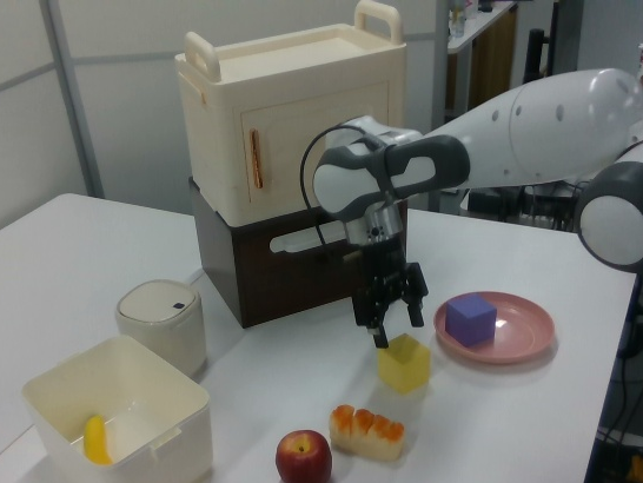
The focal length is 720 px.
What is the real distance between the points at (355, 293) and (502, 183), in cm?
33.7
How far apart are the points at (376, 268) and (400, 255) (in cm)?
4.4
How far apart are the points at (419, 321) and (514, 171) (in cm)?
42.4
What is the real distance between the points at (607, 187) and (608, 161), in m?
0.083
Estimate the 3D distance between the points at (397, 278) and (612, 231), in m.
0.497
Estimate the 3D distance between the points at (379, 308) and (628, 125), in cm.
48.8
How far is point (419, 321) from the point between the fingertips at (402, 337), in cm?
4.5
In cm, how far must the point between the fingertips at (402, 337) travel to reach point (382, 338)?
5.4
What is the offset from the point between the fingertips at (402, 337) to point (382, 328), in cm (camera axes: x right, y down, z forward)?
-3.9, -1.8, -4.4
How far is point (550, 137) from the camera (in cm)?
71.8
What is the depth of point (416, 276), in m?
1.154
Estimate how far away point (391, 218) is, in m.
1.070
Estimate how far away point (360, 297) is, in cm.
108.0
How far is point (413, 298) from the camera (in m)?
1.144
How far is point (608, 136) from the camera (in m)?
0.684
